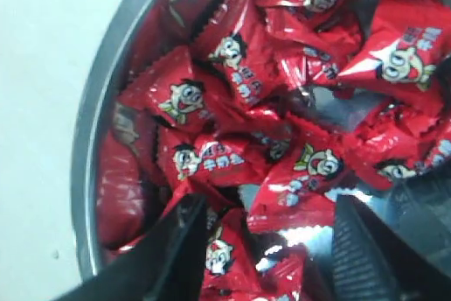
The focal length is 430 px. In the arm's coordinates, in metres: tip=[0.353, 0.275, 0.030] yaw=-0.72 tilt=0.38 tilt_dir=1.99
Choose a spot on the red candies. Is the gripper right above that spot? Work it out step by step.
Red candies: at (302, 179)
Where the gripper would land: (288, 203)
Gap right in the picture ≈ 0.003 m
Gap up in the picture ≈ 0.007 m
Picture right, in the arm's axes = (cos(yaw), sin(yaw)) = (cos(-0.72), sin(-0.72)) = (0.752, -0.659)
Picture up, in the arm's axes = (-sin(yaw), cos(yaw)) = (0.659, 0.752)
Move = gap right × picture right + gap up × picture up = 0.003 × (0.752, -0.659) + 0.007 × (0.659, 0.752) = (0.007, 0.003) m
Target = tip + move = (0.353, 0.275) + (0.007, 0.003) = (0.360, 0.278) m
Distance to move = √(0.007² + 0.003²) = 0.008 m
Lined up (within 0.02 m)? 0.008 < 0.02, so yes
